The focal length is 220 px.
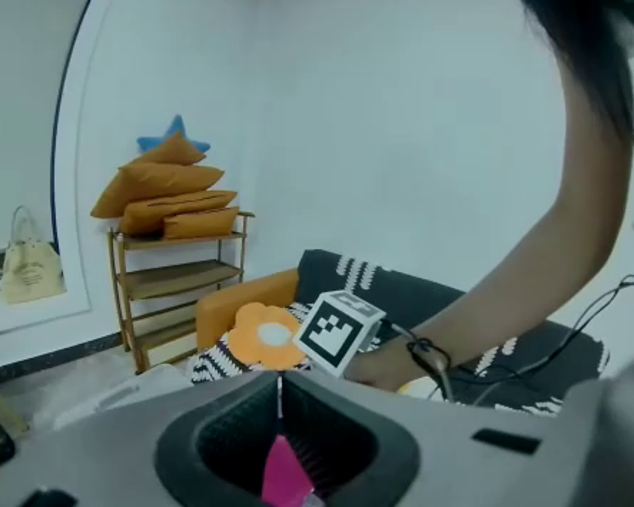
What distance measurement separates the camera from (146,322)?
38.17 inches

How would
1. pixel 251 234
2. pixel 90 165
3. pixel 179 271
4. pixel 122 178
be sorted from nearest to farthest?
pixel 122 178 < pixel 90 165 < pixel 179 271 < pixel 251 234

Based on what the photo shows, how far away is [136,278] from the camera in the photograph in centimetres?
83.4

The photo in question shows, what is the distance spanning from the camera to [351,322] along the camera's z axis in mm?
213

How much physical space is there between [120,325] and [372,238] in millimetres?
1390

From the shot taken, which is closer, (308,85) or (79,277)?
(79,277)

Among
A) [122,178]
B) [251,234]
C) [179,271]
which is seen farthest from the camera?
[251,234]

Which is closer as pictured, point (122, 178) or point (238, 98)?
point (122, 178)

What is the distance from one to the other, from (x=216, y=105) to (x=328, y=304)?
55.39 inches

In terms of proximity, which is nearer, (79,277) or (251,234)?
(79,277)

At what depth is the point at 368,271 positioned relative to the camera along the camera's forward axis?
101.8 centimetres

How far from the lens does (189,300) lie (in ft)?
4.01

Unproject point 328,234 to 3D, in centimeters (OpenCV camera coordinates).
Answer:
(6.2, -10.3, 115.6)

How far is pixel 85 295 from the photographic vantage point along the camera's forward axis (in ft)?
2.23

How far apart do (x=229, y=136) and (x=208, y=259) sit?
32.30 inches

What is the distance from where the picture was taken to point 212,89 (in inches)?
40.12

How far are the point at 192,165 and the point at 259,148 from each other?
0.54 metres

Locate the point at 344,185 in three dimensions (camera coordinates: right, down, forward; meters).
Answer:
(0.143, -0.345, 1.086)

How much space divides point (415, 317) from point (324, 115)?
109.7 centimetres

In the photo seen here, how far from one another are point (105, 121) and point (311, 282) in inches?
51.48

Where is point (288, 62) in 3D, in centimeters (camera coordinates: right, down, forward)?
(-13.0, -121.1, 110.9)

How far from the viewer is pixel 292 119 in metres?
1.16

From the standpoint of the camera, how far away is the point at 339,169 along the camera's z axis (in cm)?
108.4
